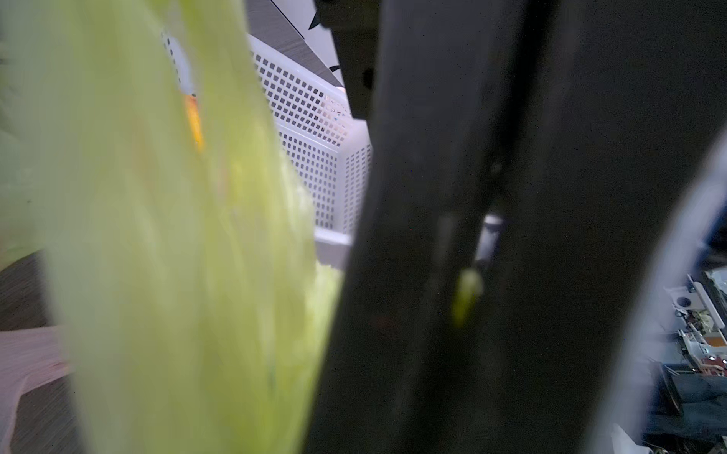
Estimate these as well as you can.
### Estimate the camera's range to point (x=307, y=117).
46.4 cm

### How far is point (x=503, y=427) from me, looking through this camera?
3.3 cm

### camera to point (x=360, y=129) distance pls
49.8 cm

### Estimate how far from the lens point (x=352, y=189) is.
46.4 cm

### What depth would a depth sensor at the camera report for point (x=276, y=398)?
7.1 cm

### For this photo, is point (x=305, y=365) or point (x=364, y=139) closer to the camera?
point (x=305, y=365)

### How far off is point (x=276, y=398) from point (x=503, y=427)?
6.0 cm

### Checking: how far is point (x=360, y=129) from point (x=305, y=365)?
43.3 cm

